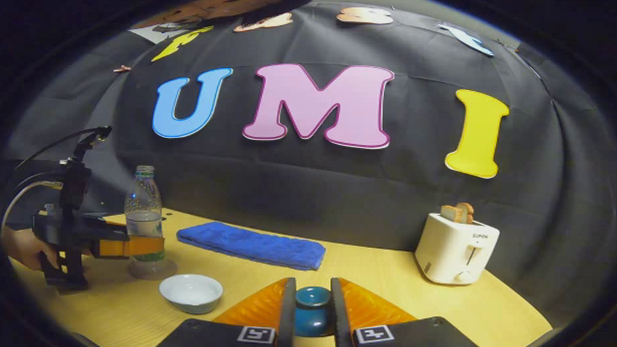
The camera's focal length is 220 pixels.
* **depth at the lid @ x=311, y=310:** 99mm
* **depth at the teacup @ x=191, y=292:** 217mm
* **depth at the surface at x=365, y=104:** 535mm
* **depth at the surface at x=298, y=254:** 437mm
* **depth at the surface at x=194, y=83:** 635mm
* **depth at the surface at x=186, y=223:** 593mm
